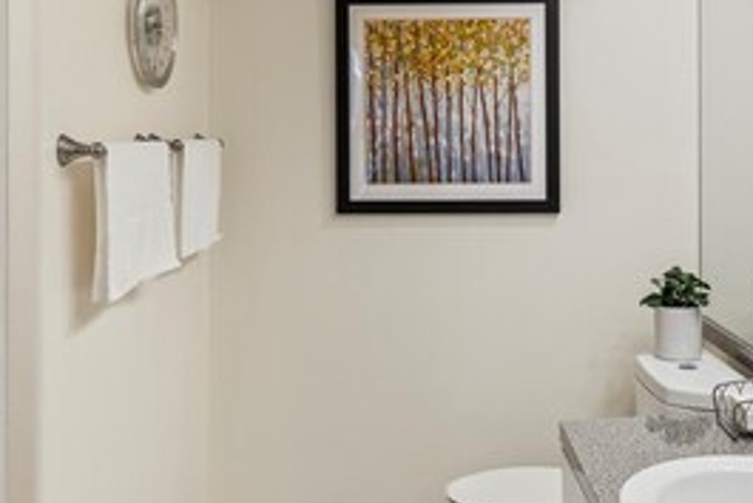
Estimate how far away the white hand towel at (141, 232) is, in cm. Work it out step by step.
Edges: (123, 140), (118, 301)
Real size ≈ 34.8 cm
Apparent size = sqrt((123 - 118)^2 + (301 - 140)^2) = 161 px
Focal length ≈ 920 px
Depth = focal length * real size / apparent size = 920 * 34.8 / 161 = 198.9 cm
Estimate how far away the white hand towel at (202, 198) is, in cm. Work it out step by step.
Edges: (197, 136), (197, 255)
Real size ≈ 32.8 cm
Apparent size = 255 - 136 = 119 px
Depth = focal length * real size / apparent size = 920 * 32.8 / 119 = 253.6 cm
